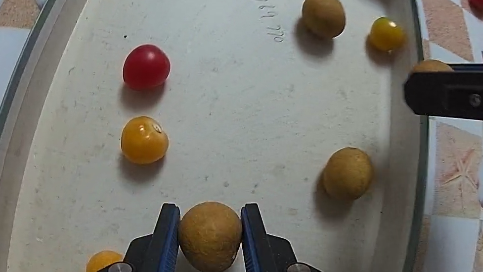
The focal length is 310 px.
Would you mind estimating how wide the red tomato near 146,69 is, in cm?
Looks like 2.3 centimetres.
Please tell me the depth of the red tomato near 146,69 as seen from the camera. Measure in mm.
Somewhere near 142 millimetres.
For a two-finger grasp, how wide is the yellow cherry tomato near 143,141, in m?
I'd put it at 0.021 metres.
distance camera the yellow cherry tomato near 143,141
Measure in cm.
It's about 13.4 centimetres away.
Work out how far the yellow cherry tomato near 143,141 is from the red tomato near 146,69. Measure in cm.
Approximately 3.5 centimetres.
